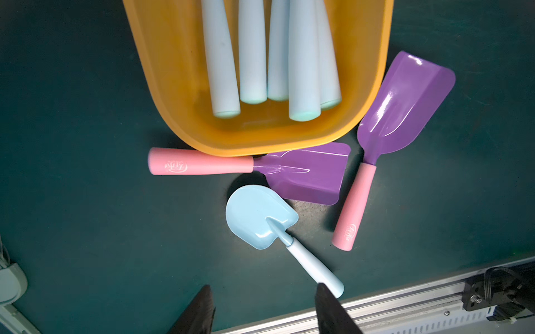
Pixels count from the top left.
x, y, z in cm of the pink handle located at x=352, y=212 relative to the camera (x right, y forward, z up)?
(10.8, 23.1, -4.3)
